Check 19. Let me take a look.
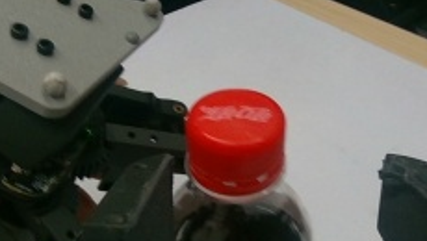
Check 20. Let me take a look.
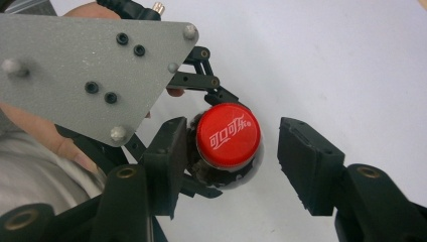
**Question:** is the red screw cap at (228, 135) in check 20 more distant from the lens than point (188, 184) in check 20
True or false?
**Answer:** false

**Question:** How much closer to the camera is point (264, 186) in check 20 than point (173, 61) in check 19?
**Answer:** 21.3 centimeters

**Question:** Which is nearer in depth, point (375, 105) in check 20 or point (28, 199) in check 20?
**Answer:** point (28, 199) in check 20

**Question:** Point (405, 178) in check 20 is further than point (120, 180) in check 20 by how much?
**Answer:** roughly 20.2 centimeters

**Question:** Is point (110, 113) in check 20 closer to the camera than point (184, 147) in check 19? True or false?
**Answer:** true

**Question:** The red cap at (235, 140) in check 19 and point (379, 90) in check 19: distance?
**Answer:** roughly 36.0 centimeters

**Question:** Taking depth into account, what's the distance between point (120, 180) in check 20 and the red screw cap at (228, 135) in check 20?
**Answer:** roughly 4.3 centimeters

